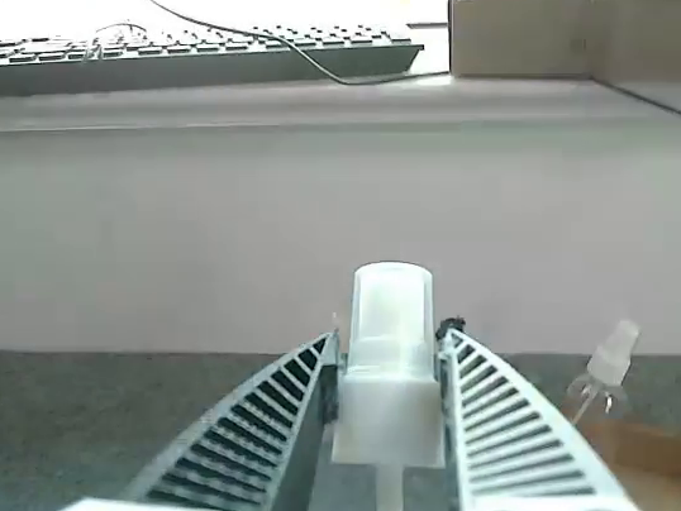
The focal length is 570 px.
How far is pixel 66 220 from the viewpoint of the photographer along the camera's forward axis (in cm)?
51.6

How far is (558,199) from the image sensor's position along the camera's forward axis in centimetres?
47.1

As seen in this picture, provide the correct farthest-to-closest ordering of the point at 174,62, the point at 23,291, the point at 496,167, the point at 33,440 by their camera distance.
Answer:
the point at 23,291, the point at 33,440, the point at 496,167, the point at 174,62

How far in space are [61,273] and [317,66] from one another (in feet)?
1.048

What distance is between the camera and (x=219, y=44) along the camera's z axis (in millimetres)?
417

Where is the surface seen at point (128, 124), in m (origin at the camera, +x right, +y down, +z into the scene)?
(-0.161, -0.100, 0.443)

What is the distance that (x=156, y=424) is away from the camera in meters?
0.510

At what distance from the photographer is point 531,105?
0.401m

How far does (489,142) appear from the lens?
0.450 meters

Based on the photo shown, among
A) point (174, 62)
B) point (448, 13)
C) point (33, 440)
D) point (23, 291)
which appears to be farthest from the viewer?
point (23, 291)

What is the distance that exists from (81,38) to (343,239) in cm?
26.2

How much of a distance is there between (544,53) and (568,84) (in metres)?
0.029

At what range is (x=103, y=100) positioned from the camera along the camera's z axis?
43.2cm

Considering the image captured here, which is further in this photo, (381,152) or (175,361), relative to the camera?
(175,361)

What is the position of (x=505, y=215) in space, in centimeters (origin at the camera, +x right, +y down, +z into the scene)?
(14.1, -3.4, 48.2)

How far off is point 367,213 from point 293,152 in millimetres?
82

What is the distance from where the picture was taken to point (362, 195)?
1.584 ft

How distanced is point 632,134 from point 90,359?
542 millimetres

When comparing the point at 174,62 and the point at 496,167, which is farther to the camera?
the point at 496,167

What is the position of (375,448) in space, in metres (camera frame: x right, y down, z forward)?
(0.008, 0.042, 0.123)

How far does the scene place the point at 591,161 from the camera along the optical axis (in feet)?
1.482

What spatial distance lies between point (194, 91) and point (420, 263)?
9.33 inches

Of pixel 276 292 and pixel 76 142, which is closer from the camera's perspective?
pixel 76 142
